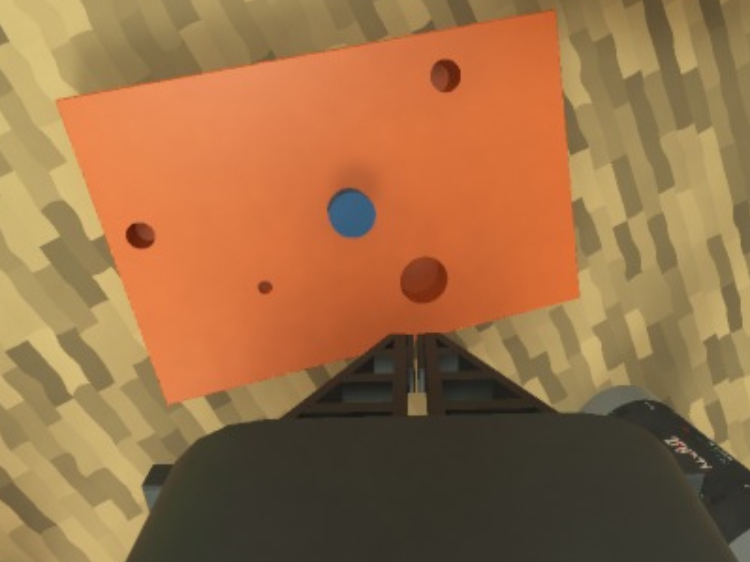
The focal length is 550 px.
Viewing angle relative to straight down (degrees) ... 20
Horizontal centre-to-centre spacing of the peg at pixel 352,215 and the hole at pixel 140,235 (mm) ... 73
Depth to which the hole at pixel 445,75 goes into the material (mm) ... 16
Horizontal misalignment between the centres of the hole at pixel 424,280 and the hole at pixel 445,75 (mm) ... 76
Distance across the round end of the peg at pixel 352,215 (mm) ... 16
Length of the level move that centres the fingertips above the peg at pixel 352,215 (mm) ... 24
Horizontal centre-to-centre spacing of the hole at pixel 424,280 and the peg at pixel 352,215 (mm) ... 41
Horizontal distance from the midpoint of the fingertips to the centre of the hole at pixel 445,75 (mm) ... 74
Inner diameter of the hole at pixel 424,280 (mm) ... 19
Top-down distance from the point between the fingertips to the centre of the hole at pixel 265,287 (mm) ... 40
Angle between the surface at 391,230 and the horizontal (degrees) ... 0
